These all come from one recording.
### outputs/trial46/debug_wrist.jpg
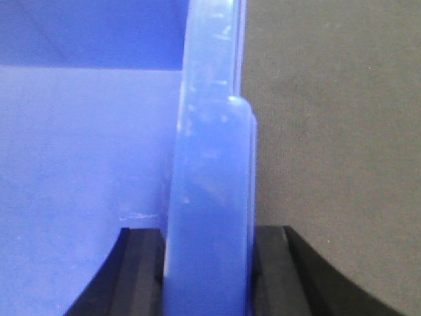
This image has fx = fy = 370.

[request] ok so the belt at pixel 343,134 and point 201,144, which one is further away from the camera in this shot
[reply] Between point 201,144 and the belt at pixel 343,134, the one that lies farther from the camera is the belt at pixel 343,134.
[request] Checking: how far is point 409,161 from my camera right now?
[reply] The distance between the camera and point 409,161 comes out to 459 mm.
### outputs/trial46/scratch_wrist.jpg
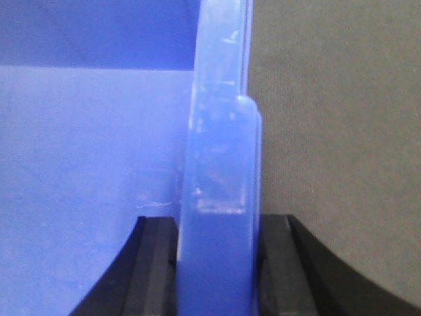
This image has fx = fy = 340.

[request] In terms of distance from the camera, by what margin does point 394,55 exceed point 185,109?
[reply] The difference in camera distance, point 394,55 minus point 185,109, is 182 mm.
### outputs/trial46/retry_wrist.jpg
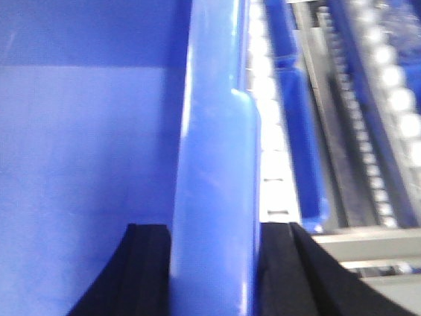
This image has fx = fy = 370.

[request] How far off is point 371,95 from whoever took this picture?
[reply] Along the camera's viewing axis, point 371,95 is 432 mm out.
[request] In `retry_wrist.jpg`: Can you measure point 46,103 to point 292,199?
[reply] Taking depth into account, point 46,103 and point 292,199 are 239 mm apart.
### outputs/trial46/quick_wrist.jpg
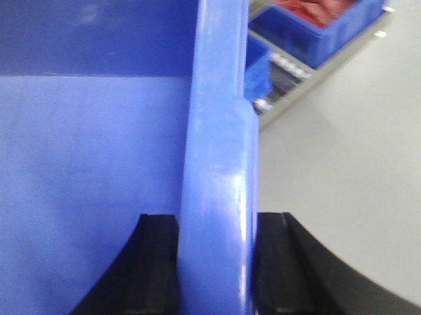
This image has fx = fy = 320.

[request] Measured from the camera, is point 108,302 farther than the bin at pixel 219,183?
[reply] no
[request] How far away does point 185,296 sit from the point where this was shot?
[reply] The z-distance from the camera to point 185,296 is 87 mm.
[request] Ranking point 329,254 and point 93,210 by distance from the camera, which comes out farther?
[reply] Comparing point 93,210 and point 329,254, the more distant object is point 93,210.
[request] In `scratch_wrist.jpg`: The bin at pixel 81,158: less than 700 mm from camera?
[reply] yes
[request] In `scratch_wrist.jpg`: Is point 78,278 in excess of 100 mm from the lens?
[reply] yes
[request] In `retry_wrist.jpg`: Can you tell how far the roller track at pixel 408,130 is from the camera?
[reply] Seen from the camera, the roller track at pixel 408,130 lies at a depth of 394 mm.
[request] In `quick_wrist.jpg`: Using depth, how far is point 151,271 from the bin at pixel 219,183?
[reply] In the real scene, point 151,271 and the bin at pixel 219,183 are separated by 32 mm, point to point.
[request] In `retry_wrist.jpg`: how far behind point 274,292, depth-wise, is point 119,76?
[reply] The difference in camera distance, point 119,76 minus point 274,292, is 218 mm.
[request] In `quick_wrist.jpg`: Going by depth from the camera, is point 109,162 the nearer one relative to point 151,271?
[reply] no
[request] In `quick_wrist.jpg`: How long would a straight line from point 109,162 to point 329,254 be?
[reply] In the real scene, point 109,162 and point 329,254 are separated by 220 mm, point to point.
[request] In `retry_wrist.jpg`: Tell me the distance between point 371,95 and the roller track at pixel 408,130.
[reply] As the crow flies, point 371,95 to the roller track at pixel 408,130 is 61 mm.
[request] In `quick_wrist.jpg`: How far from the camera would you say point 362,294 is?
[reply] The distance from the camera to point 362,294 is 67 mm.
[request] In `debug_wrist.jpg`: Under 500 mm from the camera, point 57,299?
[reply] yes
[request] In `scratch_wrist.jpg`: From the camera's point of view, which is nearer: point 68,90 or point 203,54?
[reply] In the comparison between point 68,90 and point 203,54, the closer to the camera is point 203,54.
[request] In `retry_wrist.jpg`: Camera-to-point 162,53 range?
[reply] Point 162,53 is at a depth of 281 mm.
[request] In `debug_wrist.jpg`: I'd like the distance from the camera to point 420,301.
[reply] The distance between the lens and point 420,301 is 385 mm.
